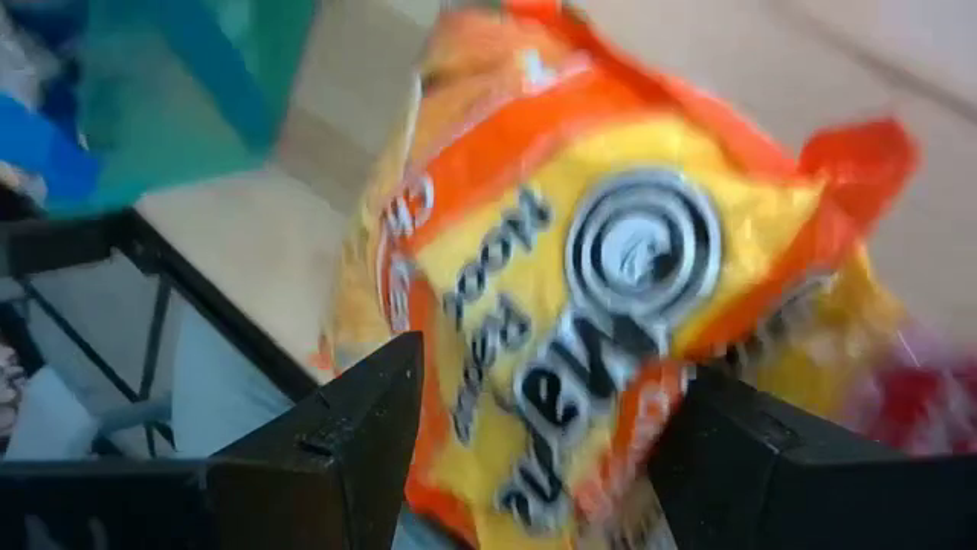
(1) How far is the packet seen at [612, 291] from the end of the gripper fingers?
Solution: Roughly 3.7 cm.
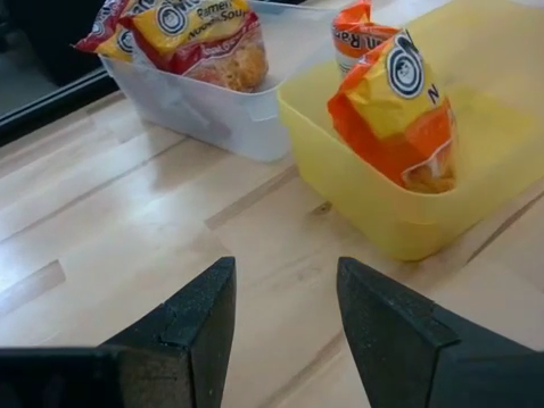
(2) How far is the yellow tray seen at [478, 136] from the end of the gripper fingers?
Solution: Roughly 23.1 cm.
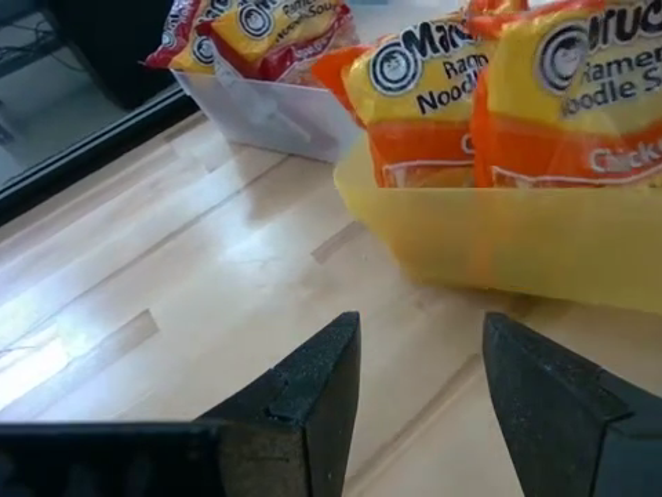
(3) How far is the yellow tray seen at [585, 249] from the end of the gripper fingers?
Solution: Roughly 9.1 cm.
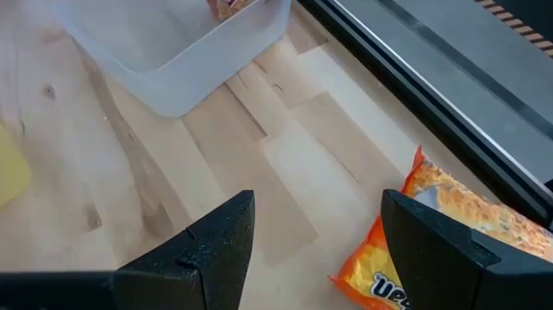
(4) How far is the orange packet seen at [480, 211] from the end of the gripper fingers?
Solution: Roughly 14.6 cm.
